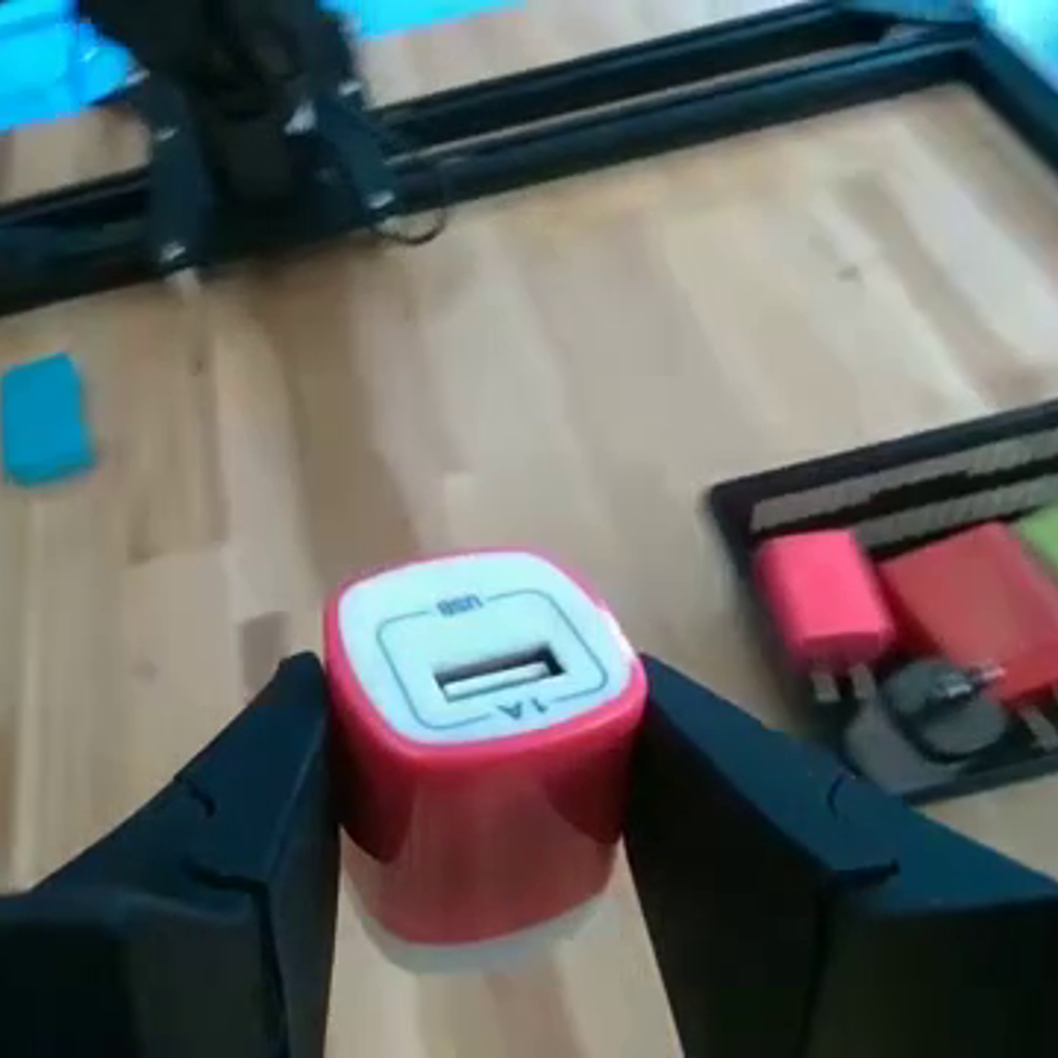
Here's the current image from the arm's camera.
[request] Filling the blank in 'the red charger cube near (988, 615) is to the ___ of the blue block near (42, 386)', which word makes it true, left or right?
[reply] right
[request] A point one quarter of the way from the red charger cube near (988, 615) toward the blue block near (42, 386) lies on which side of the red charger cube near (988, 615), left or right?
[reply] left
[request] Suppose the red charger cube near (988, 615) and the blue block near (42, 386) were aligned directly in front of the lens, one behind the other. Which would hide the other, the red charger cube near (988, 615) or the blue block near (42, 386)?
[reply] the red charger cube
